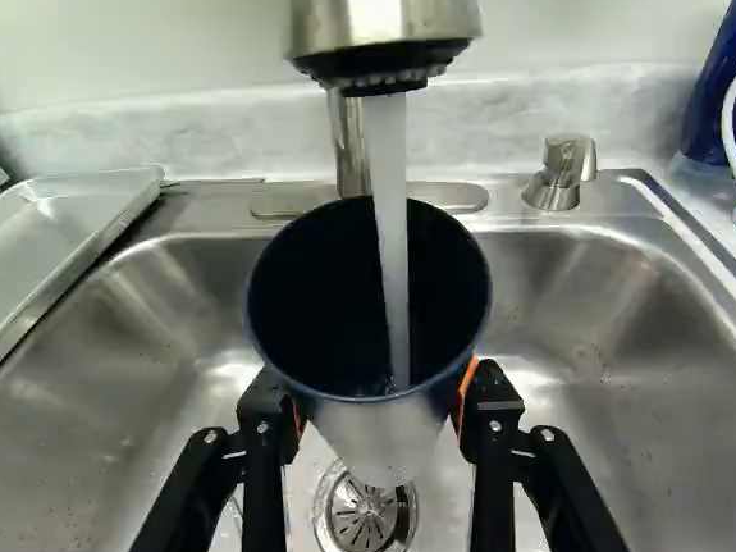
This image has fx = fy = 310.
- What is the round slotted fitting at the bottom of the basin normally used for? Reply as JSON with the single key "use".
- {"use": "letting water drain out of the sink"}
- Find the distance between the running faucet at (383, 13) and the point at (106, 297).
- 36.4 centimetres
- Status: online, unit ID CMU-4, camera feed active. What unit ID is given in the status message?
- The unit ID is CMU-4.
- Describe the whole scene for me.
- A black gripper holds a dark-lined metal container under a running faucet, over a stainless steel sink. A metal tray sits at the left side of the sink, and part of a blue object is visible at the right edge. Behind the sink is a pale marbled backsplash.
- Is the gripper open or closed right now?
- Partly open, around a container
